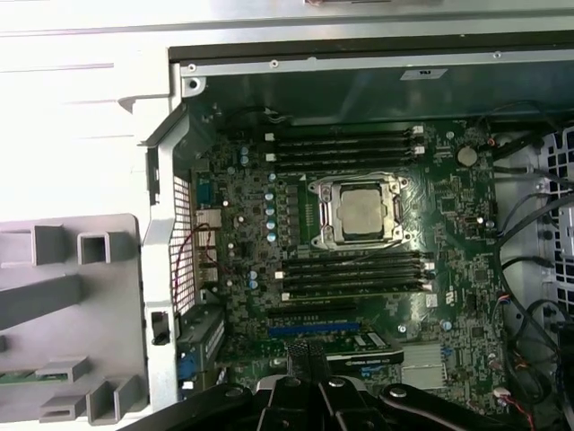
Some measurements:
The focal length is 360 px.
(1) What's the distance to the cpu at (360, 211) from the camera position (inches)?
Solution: About 13.9 in
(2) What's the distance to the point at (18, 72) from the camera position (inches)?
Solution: About 15.0 in
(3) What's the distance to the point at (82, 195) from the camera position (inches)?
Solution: About 14.9 in
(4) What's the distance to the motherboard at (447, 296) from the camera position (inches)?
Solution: About 14.2 in
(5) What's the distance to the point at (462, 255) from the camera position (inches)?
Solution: About 14.3 in
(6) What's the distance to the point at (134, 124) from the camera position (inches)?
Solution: About 8.5 in
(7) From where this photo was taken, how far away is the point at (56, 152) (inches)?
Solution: About 15.0 in
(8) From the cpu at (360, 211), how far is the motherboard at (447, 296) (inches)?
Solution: About 5.0 in
